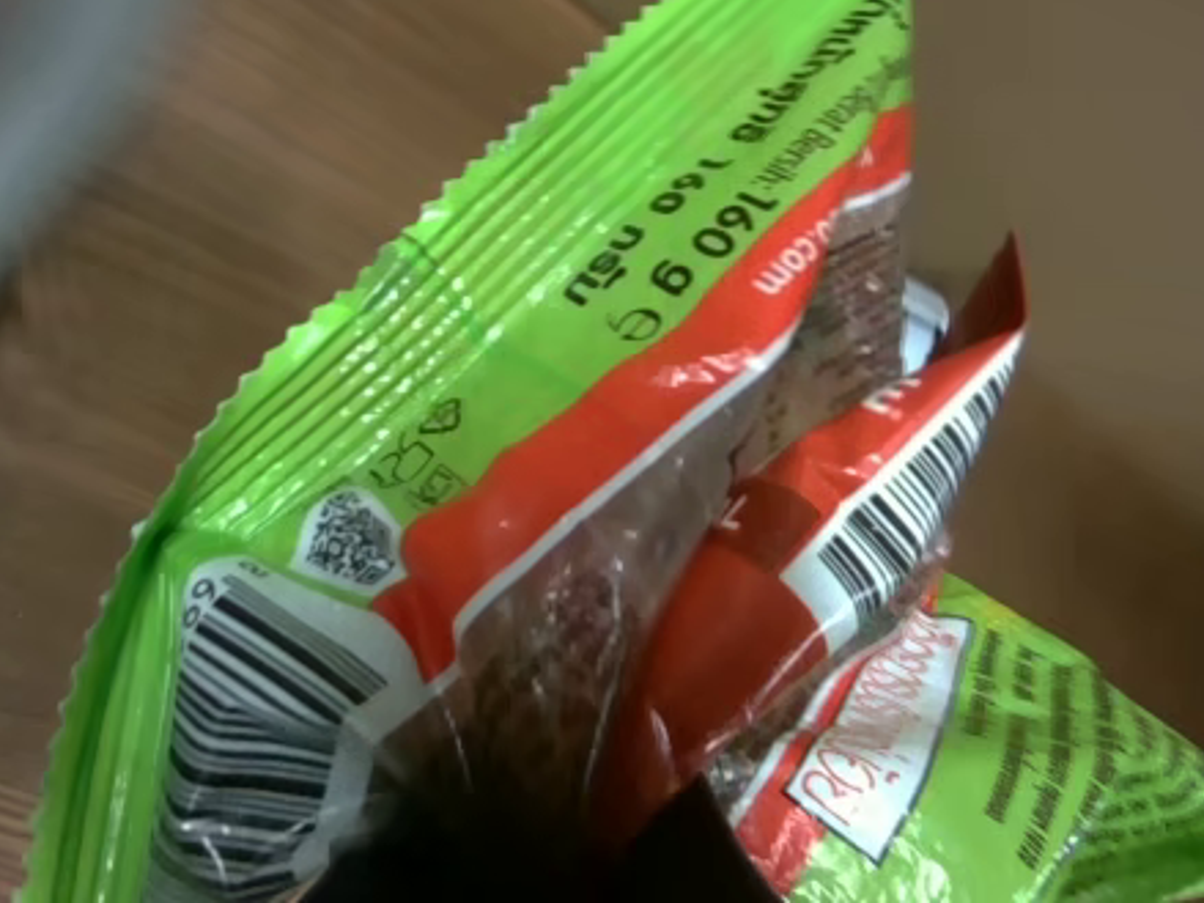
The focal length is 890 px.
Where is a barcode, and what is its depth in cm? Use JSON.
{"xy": [270, 684], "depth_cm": 7.4}
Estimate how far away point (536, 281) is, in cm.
8.4
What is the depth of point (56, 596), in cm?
39.2
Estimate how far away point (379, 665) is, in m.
0.075
